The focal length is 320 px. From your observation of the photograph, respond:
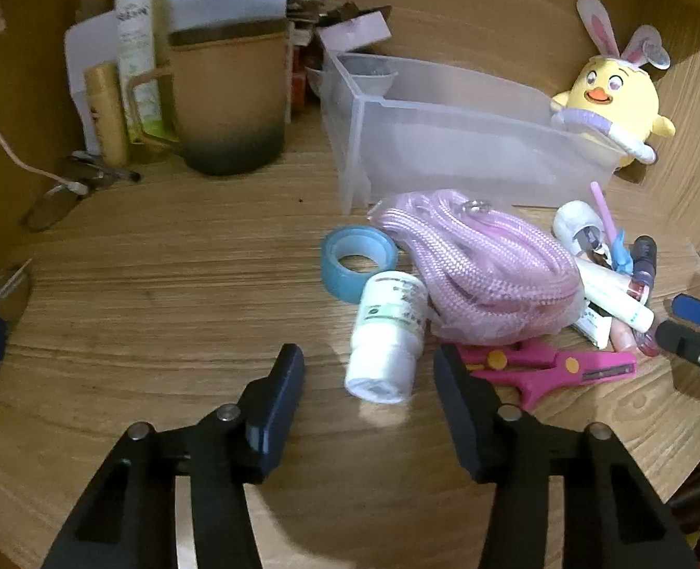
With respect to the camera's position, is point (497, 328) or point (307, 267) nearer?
point (497, 328)

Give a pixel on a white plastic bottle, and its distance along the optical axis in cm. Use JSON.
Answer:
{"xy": [388, 335], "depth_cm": 11.5}

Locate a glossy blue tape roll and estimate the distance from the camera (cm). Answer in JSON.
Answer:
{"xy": [358, 261], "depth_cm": 17.6}

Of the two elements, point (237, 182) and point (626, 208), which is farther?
point (626, 208)

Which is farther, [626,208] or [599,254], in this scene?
[626,208]

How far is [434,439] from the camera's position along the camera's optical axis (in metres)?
0.12

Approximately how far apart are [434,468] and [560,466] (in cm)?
5.8

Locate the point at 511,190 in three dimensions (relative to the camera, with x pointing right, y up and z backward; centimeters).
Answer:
(12.3, 7.2, -21.5)

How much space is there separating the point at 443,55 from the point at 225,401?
44.9 centimetres

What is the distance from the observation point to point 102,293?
5.66 inches

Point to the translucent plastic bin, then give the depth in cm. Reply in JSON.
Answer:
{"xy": [453, 138], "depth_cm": 17.1}

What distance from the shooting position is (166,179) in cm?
21.6

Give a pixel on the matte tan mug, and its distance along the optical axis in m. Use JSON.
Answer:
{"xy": [230, 102], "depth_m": 0.174}

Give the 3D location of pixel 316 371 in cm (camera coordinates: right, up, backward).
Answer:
(-1.5, -3.7, -13.2)

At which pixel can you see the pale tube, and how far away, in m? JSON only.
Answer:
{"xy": [612, 294], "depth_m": 0.138}

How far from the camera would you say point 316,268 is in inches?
6.68

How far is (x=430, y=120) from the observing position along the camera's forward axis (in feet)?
0.52

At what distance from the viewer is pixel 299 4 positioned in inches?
7.63

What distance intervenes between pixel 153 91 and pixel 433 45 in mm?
339

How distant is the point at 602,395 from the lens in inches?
4.94

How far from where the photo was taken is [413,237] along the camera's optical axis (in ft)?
0.49

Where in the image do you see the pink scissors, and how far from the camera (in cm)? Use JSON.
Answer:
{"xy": [542, 369], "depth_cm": 13.4}

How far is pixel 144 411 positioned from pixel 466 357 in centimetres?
14.4
